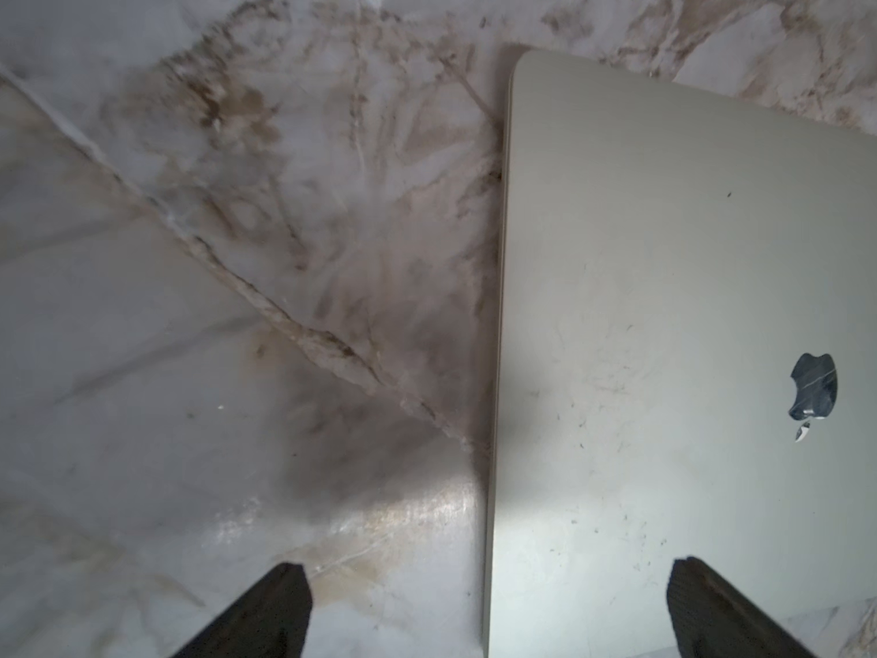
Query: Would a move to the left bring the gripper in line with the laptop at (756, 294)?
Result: No
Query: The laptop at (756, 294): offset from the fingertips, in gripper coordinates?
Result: Right 11.4 cm, up 3.6 cm, forward 9.8 cm
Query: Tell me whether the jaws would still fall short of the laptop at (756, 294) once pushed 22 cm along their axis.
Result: No
